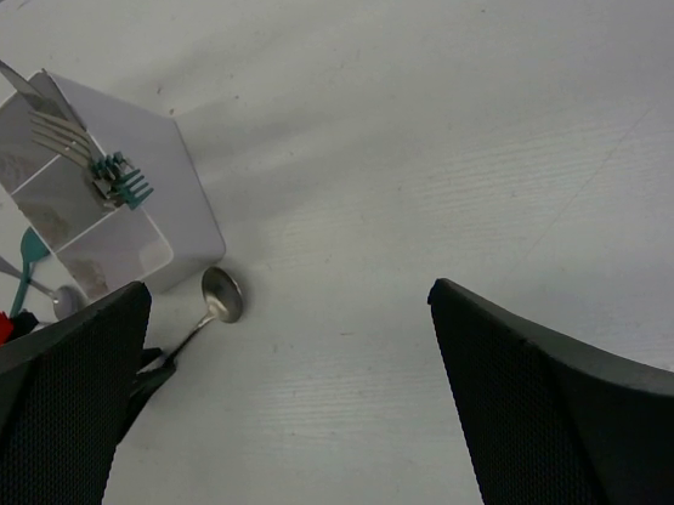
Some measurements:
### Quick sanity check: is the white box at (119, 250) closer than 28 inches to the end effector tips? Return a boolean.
True

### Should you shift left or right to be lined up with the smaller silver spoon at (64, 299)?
Left.

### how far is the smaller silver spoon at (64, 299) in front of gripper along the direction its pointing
6.5 inches.

